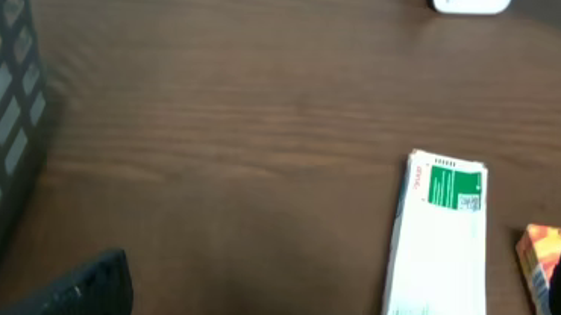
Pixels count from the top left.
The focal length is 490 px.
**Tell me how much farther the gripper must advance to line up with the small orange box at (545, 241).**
approximately 0.152 m

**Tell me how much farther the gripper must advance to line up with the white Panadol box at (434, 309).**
approximately 0.110 m

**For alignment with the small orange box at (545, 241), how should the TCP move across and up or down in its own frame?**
right: 0.120 m; down: 0.129 m

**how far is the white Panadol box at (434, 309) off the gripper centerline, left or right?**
right: 0.049 m

